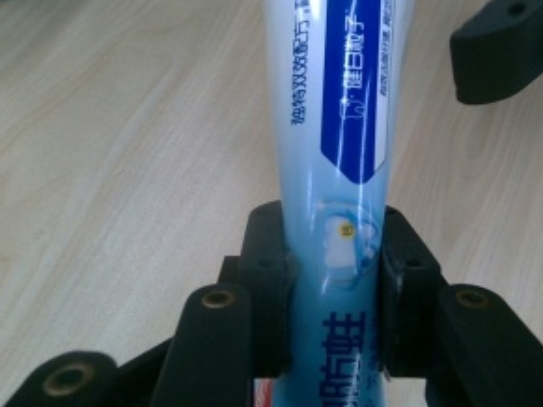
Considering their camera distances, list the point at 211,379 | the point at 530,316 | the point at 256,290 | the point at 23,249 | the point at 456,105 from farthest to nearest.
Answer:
the point at 456,105
the point at 530,316
the point at 23,249
the point at 256,290
the point at 211,379

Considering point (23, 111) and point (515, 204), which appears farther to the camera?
point (515, 204)

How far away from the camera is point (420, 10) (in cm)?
24.3

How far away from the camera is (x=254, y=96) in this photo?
8.05 inches

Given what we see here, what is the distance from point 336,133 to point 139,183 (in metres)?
0.127

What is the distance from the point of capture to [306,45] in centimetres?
7.8

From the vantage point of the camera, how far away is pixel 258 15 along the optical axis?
0.221 metres

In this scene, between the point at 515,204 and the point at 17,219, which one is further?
the point at 515,204

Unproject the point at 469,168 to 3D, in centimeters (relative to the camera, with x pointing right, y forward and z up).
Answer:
(10.5, 21.1, 1.8)

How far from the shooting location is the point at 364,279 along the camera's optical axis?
0.262ft

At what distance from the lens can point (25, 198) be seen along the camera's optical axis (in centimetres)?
17.2

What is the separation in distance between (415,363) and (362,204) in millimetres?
32

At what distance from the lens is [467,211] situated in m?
0.202

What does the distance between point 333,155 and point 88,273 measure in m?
0.130

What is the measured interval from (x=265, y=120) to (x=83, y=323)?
0.121 meters

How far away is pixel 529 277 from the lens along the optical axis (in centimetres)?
19.5

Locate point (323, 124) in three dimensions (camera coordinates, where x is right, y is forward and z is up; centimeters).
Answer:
(1.0, 7.6, 1.5)
